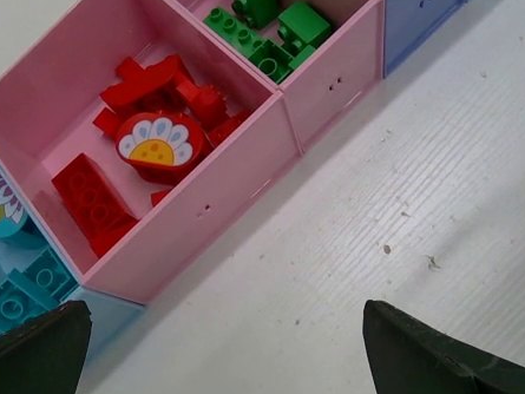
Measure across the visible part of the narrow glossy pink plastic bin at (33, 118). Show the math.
Real span ≈ 17.7 cm
Edge pixels: (38, 43), (222, 231)
Span in pixels = √((222 − 38)² + (231 − 43)²) = 263 px
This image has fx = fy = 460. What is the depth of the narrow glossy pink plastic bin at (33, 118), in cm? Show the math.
Distance from the camera = focal length × real span ÷ span in pixels = 460 × 17.7 ÷ 263 = 31.0 cm
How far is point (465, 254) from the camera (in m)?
0.27
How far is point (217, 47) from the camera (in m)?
0.27
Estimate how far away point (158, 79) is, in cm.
31.5
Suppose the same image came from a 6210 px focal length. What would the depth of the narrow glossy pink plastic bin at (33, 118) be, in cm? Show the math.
Distance from the camera = focal length × real span ÷ span in pixels = 6210 × 17.7 ÷ 263 = 417.9 cm
